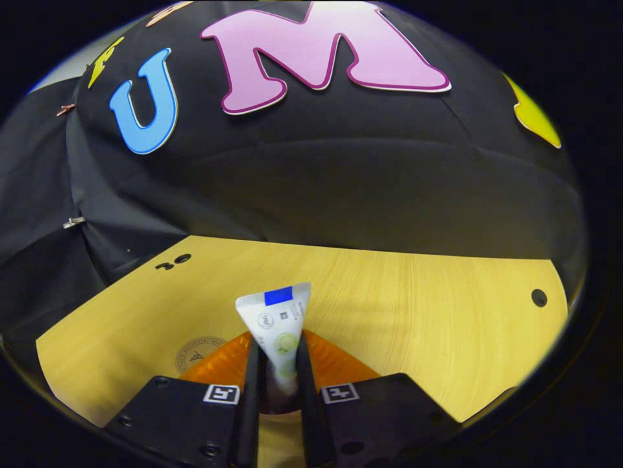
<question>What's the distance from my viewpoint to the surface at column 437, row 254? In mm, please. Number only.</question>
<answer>338</answer>
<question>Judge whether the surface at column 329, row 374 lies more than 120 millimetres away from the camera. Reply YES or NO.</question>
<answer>NO.</answer>
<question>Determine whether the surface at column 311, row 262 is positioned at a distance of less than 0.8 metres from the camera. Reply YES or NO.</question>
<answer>YES.</answer>
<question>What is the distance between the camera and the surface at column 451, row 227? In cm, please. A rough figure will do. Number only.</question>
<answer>30</answer>
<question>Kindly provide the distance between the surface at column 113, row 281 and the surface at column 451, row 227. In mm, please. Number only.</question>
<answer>1185</answer>
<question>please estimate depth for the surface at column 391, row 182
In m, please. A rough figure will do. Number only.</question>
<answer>0.30</answer>
